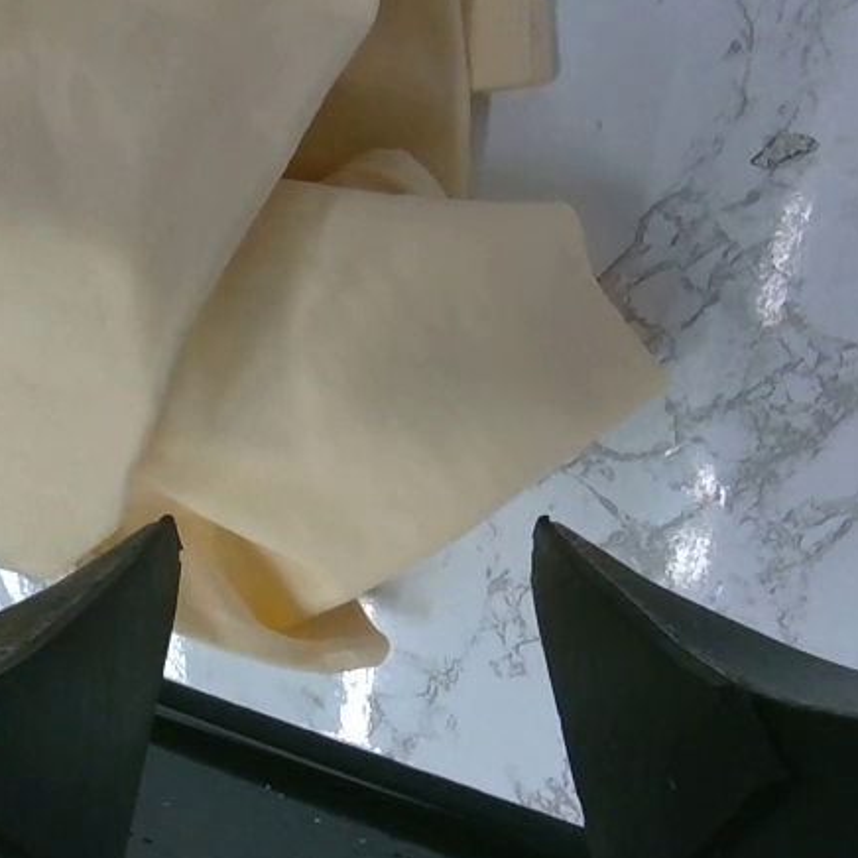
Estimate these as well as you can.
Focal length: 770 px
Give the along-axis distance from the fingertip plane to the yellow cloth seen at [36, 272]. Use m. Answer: 0.039 metres
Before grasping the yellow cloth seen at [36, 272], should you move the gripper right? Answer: No
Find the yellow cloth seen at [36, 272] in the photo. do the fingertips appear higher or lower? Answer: Lower
